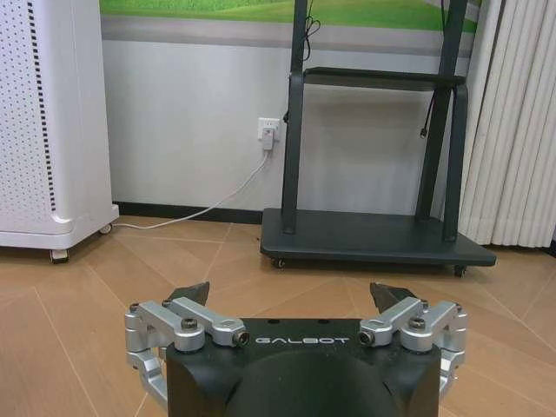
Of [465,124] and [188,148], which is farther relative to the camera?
[188,148]

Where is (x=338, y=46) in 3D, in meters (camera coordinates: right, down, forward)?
(0.239, -0.604, 1.249)

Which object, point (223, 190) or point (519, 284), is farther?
point (223, 190)

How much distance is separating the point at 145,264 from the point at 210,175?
0.510 metres

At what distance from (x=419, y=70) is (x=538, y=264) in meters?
0.805

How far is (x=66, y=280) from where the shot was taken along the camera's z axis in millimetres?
879

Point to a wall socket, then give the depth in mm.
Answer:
(262, 124), 1323 mm

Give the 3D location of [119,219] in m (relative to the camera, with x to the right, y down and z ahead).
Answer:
(-0.626, 0.038, 1.377)

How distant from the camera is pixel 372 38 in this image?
123.7 cm

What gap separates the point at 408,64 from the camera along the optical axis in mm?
1256

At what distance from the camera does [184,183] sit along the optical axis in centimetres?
140.6

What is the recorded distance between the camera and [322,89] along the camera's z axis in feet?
4.229

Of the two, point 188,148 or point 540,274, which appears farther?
point 188,148

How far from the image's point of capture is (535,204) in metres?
1.212

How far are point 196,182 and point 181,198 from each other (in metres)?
0.100

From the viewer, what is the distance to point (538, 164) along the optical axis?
1179 millimetres

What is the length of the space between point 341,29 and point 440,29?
35.7 cm

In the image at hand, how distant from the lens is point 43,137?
850 mm
